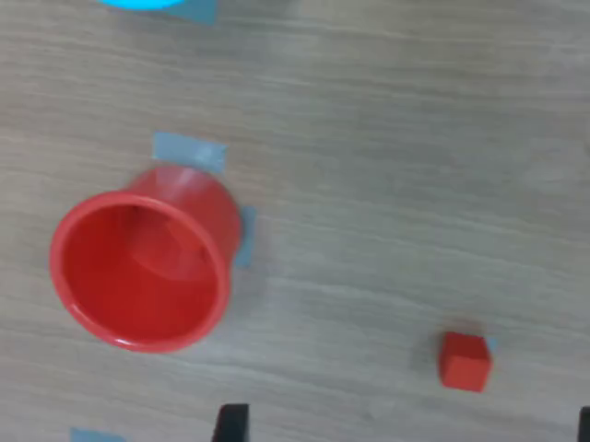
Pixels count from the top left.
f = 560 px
Please verify whether the lens is less than 4.6 inches from the spot at pixel column 217, row 238. Answer yes or no.
no

Along the viewing direction, how far away is the spot at pixel column 176, row 171?
around 13.0 inches

Say the depth of the spot at pixel column 577, row 226.
around 12.9 inches

Along the viewing direction, how far away is the spot at pixel column 295, row 161?
around 13.1 inches

Range to the spot at pixel column 513, row 374?
around 14.8 inches

The spot at pixel column 467, row 170 and the spot at pixel column 577, row 226: distance?
around 2.8 inches

